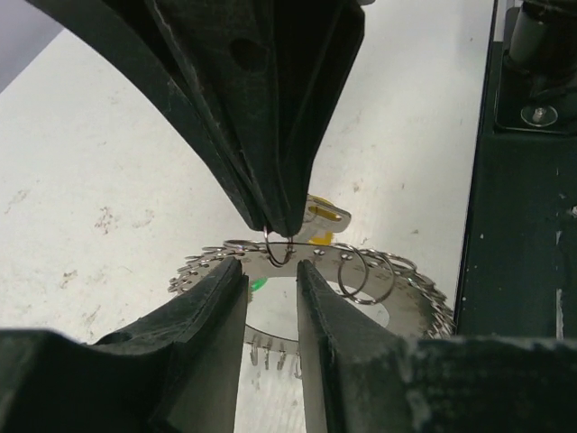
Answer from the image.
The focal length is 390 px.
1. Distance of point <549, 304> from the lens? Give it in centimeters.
about 28.0 centimeters
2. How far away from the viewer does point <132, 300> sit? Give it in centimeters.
about 35.1 centimeters
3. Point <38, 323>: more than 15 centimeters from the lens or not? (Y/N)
Y
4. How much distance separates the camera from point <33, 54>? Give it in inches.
about 26.5 inches
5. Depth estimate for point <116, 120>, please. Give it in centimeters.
about 51.3 centimeters
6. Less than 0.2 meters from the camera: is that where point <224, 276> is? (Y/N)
Y
